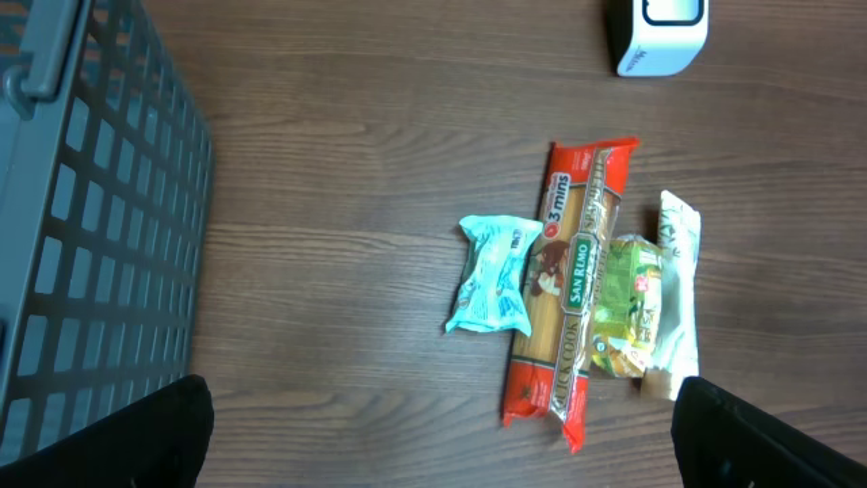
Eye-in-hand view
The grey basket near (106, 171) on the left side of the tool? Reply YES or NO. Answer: YES
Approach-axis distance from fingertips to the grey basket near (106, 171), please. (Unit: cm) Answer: around 16.1cm
